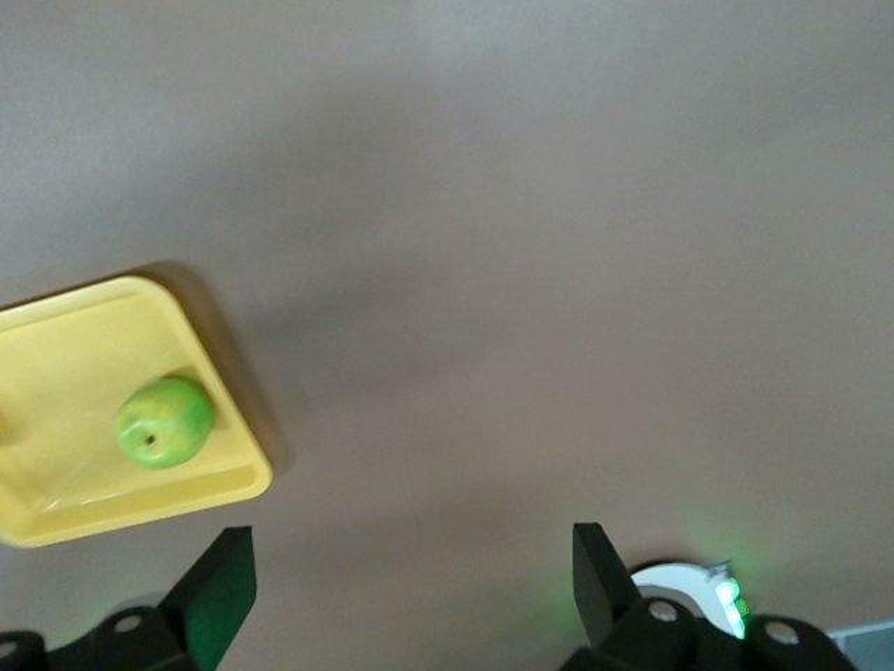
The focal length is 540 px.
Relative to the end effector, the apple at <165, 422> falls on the left.
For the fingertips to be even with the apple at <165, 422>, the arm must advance 32.4cm.
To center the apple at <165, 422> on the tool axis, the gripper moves 24.5cm left and 5.5cm down.
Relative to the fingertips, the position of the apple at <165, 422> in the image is higher.
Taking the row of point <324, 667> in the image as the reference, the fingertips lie above it.
